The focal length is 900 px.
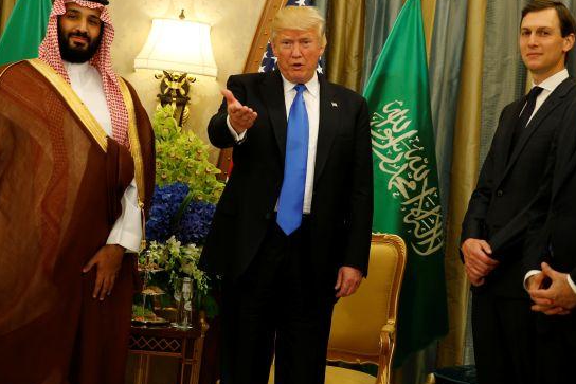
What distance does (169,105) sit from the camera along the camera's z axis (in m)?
5.11

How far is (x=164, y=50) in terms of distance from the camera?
5056 millimetres

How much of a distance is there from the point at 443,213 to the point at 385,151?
0.68m

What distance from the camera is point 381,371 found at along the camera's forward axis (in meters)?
4.04

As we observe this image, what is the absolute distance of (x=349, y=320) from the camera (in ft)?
14.6

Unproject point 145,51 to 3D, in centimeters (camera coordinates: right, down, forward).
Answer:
(-80, -79, 509)

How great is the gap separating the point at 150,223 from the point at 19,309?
1.01m

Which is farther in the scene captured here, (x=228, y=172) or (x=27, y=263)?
(x=228, y=172)

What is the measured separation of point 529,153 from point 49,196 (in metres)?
1.76

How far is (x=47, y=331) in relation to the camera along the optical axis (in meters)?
3.29

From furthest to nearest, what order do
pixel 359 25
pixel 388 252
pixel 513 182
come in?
pixel 359 25 > pixel 388 252 > pixel 513 182

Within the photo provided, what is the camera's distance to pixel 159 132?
474cm

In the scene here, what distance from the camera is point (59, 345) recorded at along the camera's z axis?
331 cm

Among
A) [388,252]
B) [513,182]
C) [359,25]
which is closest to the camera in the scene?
[513,182]

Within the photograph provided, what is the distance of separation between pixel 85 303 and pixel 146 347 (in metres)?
0.60

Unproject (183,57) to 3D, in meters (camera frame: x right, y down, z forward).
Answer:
(-0.58, -0.75, 5.06)

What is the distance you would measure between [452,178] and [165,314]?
2094 mm

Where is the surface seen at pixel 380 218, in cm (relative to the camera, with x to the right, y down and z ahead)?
(51, 14, 493)

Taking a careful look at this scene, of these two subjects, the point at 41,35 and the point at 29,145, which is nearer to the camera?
the point at 29,145

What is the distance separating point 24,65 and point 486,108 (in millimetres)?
3010

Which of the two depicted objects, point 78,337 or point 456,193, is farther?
point 456,193

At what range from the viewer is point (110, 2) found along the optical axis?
17.2 ft

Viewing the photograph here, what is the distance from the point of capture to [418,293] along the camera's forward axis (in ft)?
16.2
